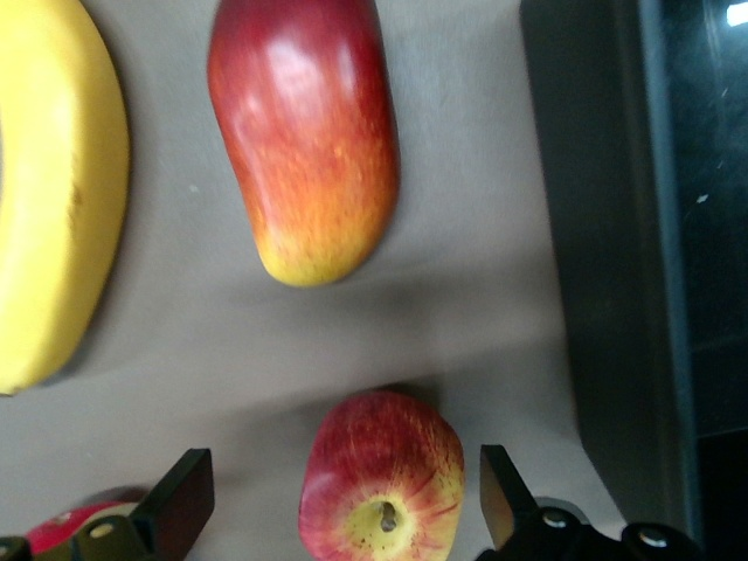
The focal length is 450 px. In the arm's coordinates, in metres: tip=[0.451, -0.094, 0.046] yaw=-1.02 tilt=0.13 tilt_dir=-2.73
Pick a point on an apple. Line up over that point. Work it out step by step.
Apple: at (382, 491)
Going straight down, the gripper lands at: (350, 444)
Offset right in the picture ~ 0.013 m
Offset up in the picture ~ -0.014 m
Picture right, in the arm's axes = (cos(yaw), sin(yaw)) = (cos(-1.02), sin(-1.02)) = (0.523, -0.852)
Picture up, in the arm's axes = (-sin(yaw), cos(yaw)) = (0.852, 0.523)
Move = offset right * picture right + offset up * picture up = 0.013 * (0.523, -0.852) + (-0.014) * (0.852, 0.523) = (-0.005, -0.018) m
Target = tip + move = (0.451, -0.094) + (-0.005, -0.018) = (0.446, -0.112) m
Distance to move = sqrt((-0.005)**2 + (-0.018)**2) = 0.019 m
Lined up to begin with (within 0.02 m)? 0.019 < 0.02, so yes
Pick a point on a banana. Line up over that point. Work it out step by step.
Banana: at (63, 119)
Going straight down, the gripper lands at: (350, 444)
Offset right in the picture ~ -0.103 m
Offset up in the picture ~ 0.122 m
Picture right, in the arm's axes = (cos(yaw), sin(yaw)) = (cos(-1.02), sin(-1.02)) = (0.523, -0.852)
Picture up, in the arm's axes = (-sin(yaw), cos(yaw)) = (0.852, 0.523)
Move = offset right * picture right + offset up * picture up = -0.103 * (0.523, -0.852) + 0.122 * (0.852, 0.523) = (0.050, 0.152) m
Target = tip + move = (0.451, -0.094) + (0.050, 0.152) = (0.501, 0.058) m
Distance to move = sqrt(0.050**2 + 0.152**2) = 0.160 m
Lined up to begin with (within 0.02 m)? 0.160 >= 0.02, so no
